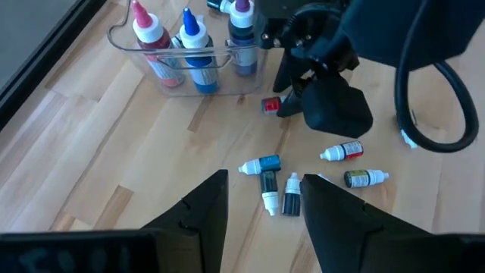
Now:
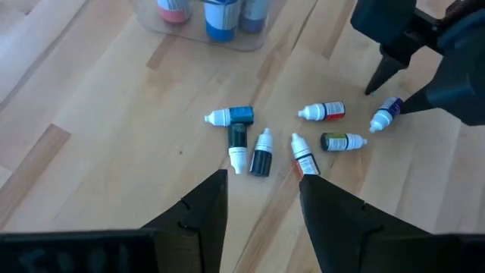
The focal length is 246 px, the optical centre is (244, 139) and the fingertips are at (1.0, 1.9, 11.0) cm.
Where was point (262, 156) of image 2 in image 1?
[292, 198]
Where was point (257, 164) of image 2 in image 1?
[288, 206]
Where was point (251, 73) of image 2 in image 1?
[275, 125]
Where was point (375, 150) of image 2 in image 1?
[399, 181]
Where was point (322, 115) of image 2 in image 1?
[342, 155]
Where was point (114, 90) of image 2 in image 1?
[164, 153]
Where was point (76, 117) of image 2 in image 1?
[137, 178]
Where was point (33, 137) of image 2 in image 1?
[106, 197]
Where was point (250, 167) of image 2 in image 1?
[282, 209]
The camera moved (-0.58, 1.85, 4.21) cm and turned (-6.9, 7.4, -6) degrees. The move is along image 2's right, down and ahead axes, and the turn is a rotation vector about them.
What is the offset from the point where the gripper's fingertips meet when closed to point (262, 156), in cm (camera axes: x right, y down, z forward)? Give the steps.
Same point in image 1: (292, 198)
Lens distortion: small, but the point shifts too little to triangulate reliably
Estimated depth ≈ 23.8 cm
Right of the camera = (x − centre x) × depth / focal length = (262 − 244) × 23.8 / 246 = 1.7 cm
Down from the camera = (y − centre y) × depth / focal length = (156 − 139) × 23.8 / 246 = 1.6 cm
Offset = (right, down, depth) − fingertips = (1.7, 1.6, 23.8) − (1.0, 1.9, 11.0) = (0.7, -0.3, 12.8) cm
Between the fingers? no
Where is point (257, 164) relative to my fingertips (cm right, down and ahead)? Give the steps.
Same point in image 1: (288, 206)
Lens distortion: small
Without the rotation = (288, 206) rotated by (6.9, -7.4, 6) degrees = (250, 177)
Disparity in y = 177 − 164 = 13 px
Pixels from centre = 177 − 139 = 38 px
Depth = (focal length × move down − pixels from centre × move ahead) / disparity = (246 × 1.85 − 38 × 4.21) / 13 = (455.1 − 159.98) / 13 = 295.12 / 13 = 22.7 cm
Right of the camera = (x − centre x) × depth / focal length = (257 − 244) × 22.7 / 246 = 1.2 cm
Down from the camera = (y − centre y) × depth / focal length = (164 − 139) × 22.7 / 246 = 2.3 cm
Offset = (right, down, depth) − fingertips = (1.2, 2.3, 22.7) − (1.0, 1.9, 11.0) = (0.2, 0.4, 11.7) cm
Between the fingers? no
